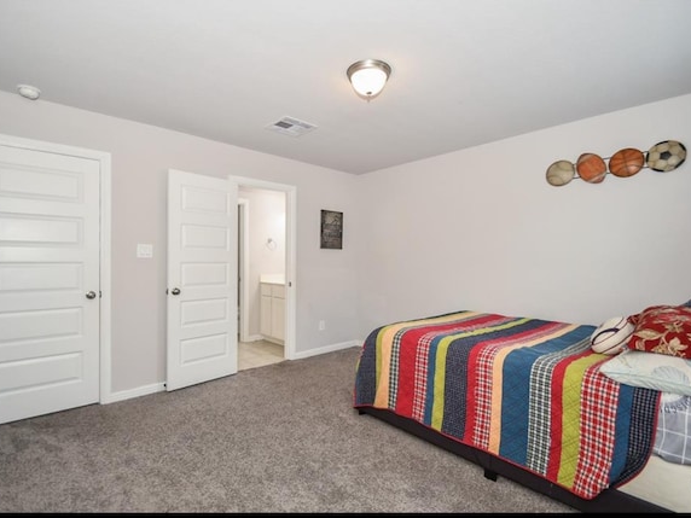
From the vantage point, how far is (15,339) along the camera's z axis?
263 cm

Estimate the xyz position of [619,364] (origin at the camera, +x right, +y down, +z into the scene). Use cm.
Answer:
(131, 50, 169)

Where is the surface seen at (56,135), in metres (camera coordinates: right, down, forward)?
(-2.22, -0.95, 2.76)

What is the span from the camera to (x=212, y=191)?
352 centimetres

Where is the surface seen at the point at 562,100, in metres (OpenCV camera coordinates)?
(1.62, -1.18, 2.64)

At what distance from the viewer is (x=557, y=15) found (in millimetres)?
1723

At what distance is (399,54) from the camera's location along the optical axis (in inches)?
80.8

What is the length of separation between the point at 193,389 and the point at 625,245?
389 centimetres

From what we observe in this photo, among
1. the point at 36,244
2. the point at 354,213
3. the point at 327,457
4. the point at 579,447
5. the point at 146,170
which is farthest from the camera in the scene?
the point at 354,213

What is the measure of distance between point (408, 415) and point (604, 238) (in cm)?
216

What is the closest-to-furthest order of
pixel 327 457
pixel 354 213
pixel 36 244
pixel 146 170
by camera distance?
pixel 327 457 < pixel 36 244 < pixel 146 170 < pixel 354 213

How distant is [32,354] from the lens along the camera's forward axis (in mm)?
2688

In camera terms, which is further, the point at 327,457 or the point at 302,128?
the point at 302,128

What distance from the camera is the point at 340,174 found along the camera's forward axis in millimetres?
4767

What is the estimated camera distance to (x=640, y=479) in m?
1.58

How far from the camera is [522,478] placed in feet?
6.21

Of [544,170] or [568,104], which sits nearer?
[568,104]

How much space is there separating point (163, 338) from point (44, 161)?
1.70m

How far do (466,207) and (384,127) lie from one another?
1.29 metres

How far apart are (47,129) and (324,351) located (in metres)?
3.48

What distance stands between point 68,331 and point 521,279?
393 cm

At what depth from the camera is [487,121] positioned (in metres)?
3.03
